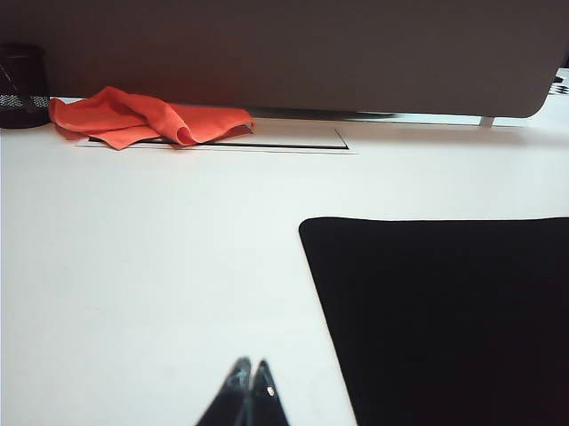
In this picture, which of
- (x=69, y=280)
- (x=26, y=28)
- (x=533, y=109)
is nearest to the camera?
(x=69, y=280)

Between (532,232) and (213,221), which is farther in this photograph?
(532,232)

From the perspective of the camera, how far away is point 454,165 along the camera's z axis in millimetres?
603

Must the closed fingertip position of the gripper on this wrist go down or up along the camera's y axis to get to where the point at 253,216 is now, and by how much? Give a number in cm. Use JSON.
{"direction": "up", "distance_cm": 3.6}

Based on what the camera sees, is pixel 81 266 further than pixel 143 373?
Yes

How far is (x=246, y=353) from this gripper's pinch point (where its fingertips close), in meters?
0.193

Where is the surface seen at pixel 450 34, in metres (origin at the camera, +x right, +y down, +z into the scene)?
(0.262, -0.299, 0.673)

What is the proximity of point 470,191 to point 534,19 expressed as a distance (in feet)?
1.233

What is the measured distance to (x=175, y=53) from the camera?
0.629 meters

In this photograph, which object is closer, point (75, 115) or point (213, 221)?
point (213, 221)

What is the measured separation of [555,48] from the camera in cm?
71.4

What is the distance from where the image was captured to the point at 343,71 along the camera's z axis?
681mm

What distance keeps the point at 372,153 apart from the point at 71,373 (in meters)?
0.487

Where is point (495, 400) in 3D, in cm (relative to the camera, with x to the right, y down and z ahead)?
(13.0, 12.0, 26.0)

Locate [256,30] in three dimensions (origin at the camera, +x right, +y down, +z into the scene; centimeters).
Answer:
(-5.5, -28.4, 62.6)

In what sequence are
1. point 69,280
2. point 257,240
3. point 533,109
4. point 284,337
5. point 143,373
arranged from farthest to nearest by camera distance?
point 533,109, point 257,240, point 69,280, point 284,337, point 143,373

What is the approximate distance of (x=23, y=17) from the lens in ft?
1.877

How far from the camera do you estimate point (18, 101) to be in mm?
562

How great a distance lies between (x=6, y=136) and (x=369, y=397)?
569mm

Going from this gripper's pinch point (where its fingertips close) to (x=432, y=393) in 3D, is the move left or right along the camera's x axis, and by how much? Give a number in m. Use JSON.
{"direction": "right", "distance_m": 0.099}

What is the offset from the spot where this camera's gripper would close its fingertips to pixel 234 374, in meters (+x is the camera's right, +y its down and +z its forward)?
(-0.028, 0.066, 0.169)

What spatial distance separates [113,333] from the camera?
0.283 m

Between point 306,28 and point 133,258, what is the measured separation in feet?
1.517

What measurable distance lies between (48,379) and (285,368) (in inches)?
5.78

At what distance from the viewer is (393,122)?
2.479 feet

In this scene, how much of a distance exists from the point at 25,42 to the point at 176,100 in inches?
8.82

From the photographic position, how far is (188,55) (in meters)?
0.633
